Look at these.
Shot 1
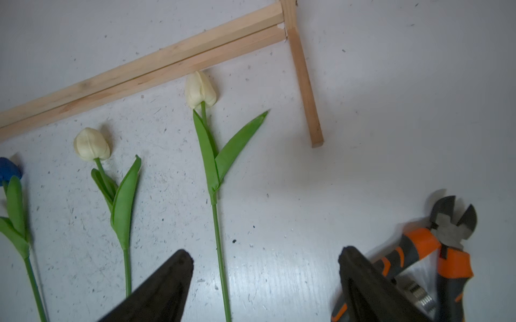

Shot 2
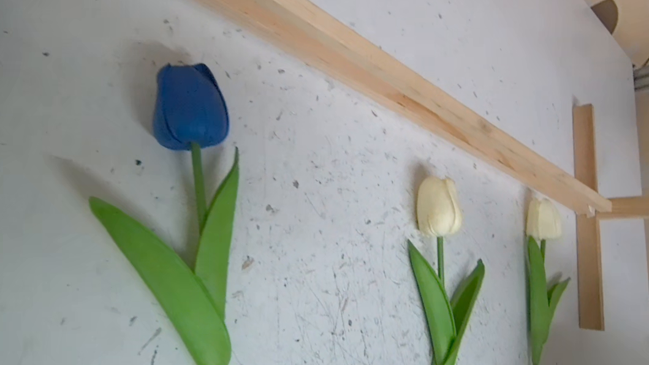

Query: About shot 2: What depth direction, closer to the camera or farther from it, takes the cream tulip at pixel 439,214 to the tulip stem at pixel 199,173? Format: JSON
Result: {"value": "closer"}
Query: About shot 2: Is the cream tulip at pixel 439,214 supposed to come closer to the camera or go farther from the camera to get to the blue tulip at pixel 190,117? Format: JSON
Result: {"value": "closer"}
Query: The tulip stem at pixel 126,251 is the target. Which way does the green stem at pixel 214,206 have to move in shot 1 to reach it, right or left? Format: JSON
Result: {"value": "left"}
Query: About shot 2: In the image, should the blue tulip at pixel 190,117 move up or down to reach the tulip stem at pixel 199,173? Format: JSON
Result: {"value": "down"}
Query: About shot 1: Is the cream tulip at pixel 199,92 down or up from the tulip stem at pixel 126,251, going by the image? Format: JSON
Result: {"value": "up"}
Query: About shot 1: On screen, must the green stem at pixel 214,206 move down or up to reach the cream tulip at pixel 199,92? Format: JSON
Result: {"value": "up"}
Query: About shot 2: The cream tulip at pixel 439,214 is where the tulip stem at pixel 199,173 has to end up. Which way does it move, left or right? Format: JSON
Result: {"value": "right"}
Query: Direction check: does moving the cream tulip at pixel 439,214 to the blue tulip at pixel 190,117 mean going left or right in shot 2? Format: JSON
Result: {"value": "left"}
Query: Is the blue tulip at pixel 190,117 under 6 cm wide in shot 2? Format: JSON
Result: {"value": true}
